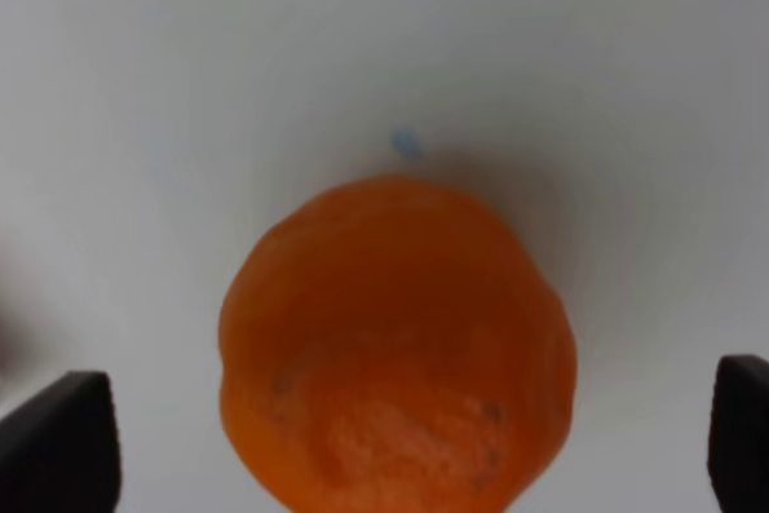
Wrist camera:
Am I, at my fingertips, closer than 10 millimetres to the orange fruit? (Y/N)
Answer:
N.
